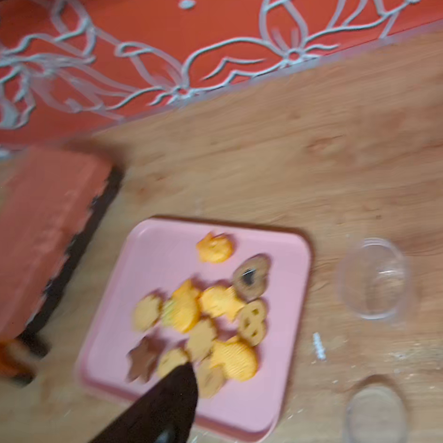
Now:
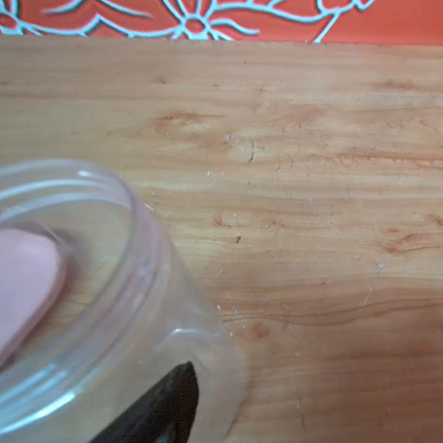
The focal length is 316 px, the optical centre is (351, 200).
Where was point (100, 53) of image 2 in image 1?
[250, 102]
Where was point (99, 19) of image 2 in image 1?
[234, 72]
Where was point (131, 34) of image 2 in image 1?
[254, 75]
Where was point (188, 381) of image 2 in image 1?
on the gripper
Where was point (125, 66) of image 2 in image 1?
[269, 110]
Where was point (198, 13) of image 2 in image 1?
[295, 47]
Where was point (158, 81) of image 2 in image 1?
[294, 117]
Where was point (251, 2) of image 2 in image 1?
[331, 27]
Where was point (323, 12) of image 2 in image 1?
[384, 15]
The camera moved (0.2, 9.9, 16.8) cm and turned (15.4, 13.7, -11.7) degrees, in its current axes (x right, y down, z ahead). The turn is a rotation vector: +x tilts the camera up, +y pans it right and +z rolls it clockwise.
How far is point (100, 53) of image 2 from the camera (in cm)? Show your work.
In image 1: (250, 102)
Lens distortion: small, but non-square pixels can throw off triangulation
Estimated depth ≈ 36.7 cm
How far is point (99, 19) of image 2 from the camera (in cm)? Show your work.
In image 1: (234, 72)
Lens distortion: small, but non-square pixels can throw off triangulation
Estimated depth ≈ 41.6 cm
